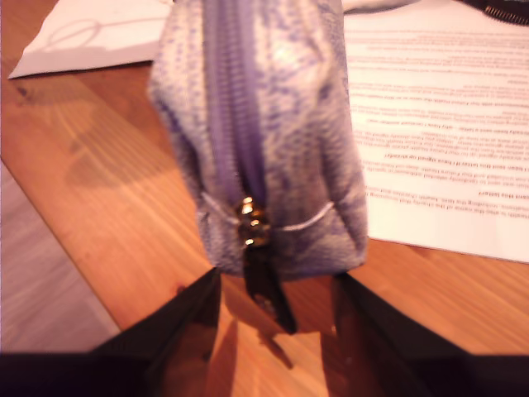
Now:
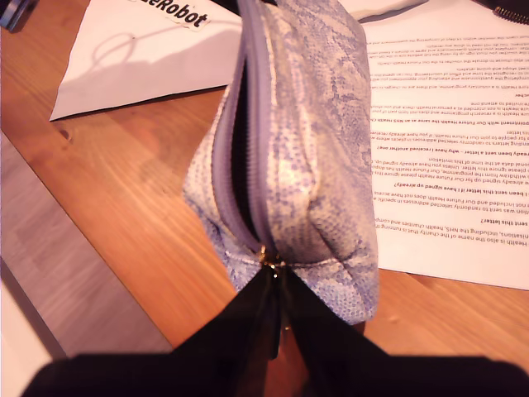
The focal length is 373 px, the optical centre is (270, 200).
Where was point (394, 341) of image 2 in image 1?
hidden
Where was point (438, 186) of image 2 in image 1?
[432, 158]
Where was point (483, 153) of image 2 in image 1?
[478, 130]
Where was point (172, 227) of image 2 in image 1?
[131, 187]
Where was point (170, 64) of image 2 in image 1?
[151, 36]
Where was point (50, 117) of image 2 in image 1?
[9, 76]
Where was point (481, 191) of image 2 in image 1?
[478, 165]
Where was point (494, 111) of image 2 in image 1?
[488, 93]
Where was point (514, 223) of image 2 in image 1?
[515, 196]
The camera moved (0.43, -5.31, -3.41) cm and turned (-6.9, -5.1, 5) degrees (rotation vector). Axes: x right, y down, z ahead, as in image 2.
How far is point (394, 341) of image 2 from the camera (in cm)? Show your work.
In image 1: hidden, so can't triangulate
Depth ≈ 21.4 cm
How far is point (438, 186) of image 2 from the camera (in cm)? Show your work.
In image 1: (432, 158)
Lens distortion: small
Without the rotation = (432, 158) rotated by (6.9, 5.1, -5) degrees = (471, 92)
Parallax in y = 92 - 186 = -94 px
Pixels from centre = 92 - 200 = -108 px
Depth = (focal length · move down - pixels from centre · move ahead) / parallax = (373 · (-5.31) - (-108) · (-3.41)) / (-94) = (-1980.63 - 368.28) / (-94) = -2348.91 / (-94) = 25.0 cm
